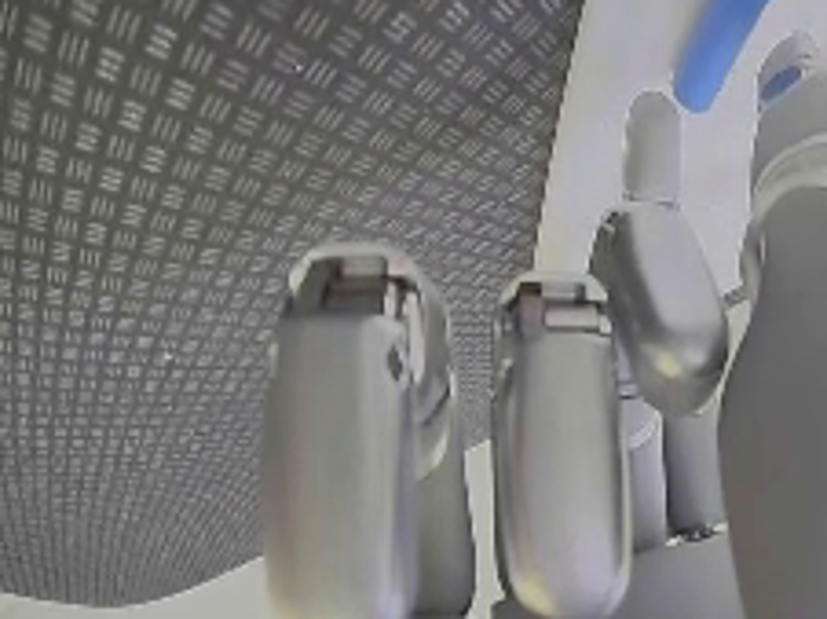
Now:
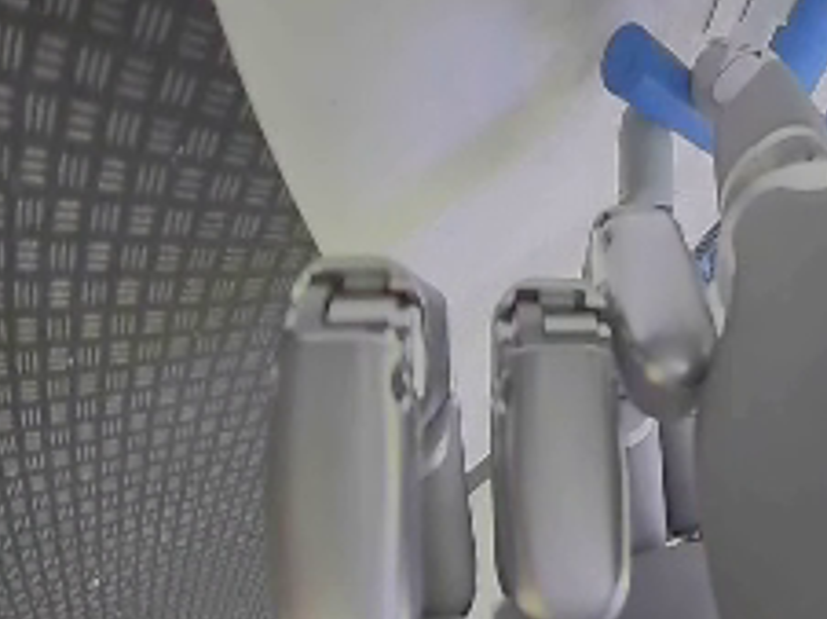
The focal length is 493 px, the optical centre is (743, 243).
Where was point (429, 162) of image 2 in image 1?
[601, 55]
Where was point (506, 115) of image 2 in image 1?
[674, 39]
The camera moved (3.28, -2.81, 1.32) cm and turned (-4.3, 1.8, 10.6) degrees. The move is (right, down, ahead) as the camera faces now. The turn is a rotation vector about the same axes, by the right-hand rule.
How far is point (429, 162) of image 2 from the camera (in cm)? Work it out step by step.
Match in image 1: (601, 55)
Lens distortion: too large to triangulate
Estimated depth ≈ 12.2 cm
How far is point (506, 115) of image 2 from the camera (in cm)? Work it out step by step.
Match in image 1: (674, 39)
Lens distortion: too large to triangulate
Estimated depth ≈ 13.5 cm
